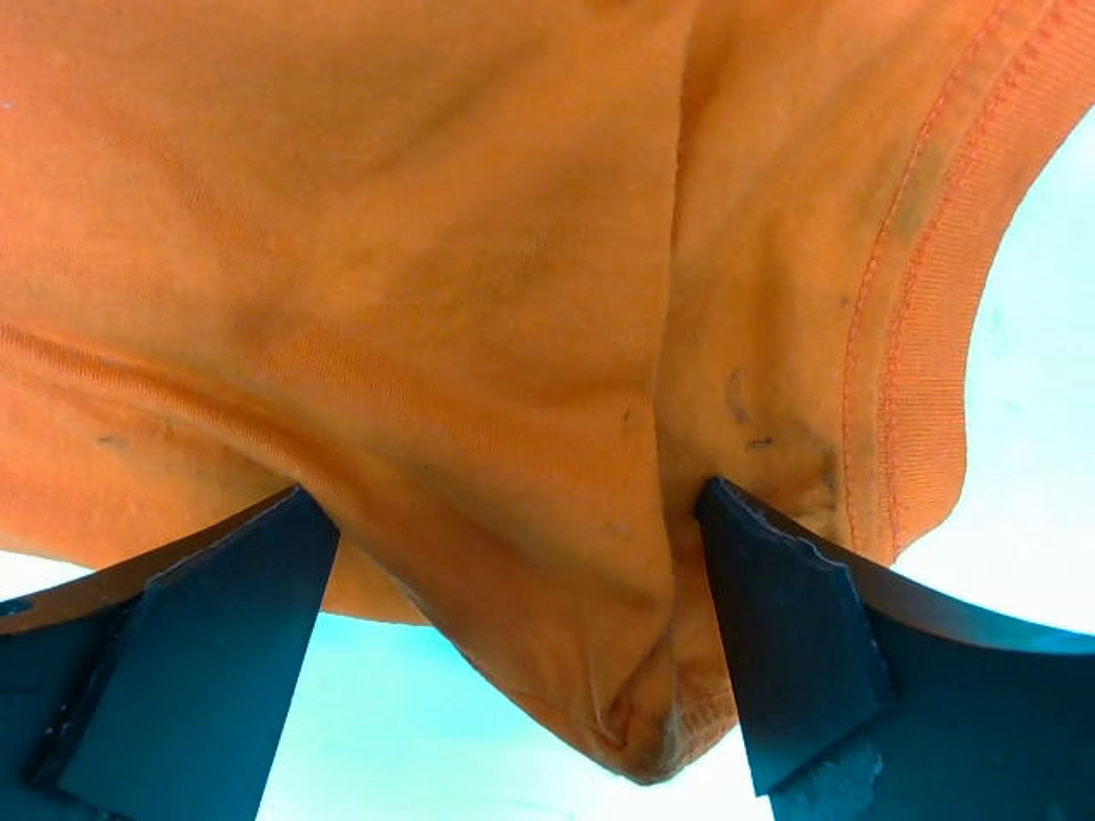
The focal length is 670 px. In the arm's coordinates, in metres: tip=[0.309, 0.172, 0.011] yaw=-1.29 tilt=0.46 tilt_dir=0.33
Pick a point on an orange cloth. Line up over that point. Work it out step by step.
Orange cloth: at (491, 272)
Spot straight below the gripper: (519, 495)
Gap right in the picture ≈ -0.004 m
Gap up in the picture ≈ 0.052 m
Picture right, in the arm's axes = (cos(yaw), sin(yaw)) = (cos(-1.29), sin(-1.29)) = (0.277, -0.961)
Picture up, in the arm's axes = (-sin(yaw), cos(yaw)) = (0.961, 0.277)
Move = gap right × picture right + gap up × picture up = -0.004 × (0.277, -0.961) + 0.052 × (0.961, 0.277) = (0.049, 0.018) m
Target = tip + move = (0.309, 0.172) + (0.049, 0.018) = (0.358, 0.190) m
Distance to move = √(0.049² + 0.018²) = 0.052 m
Lined up before moving (within 0.02 m)? 0.052 ≥ 0.02, so no
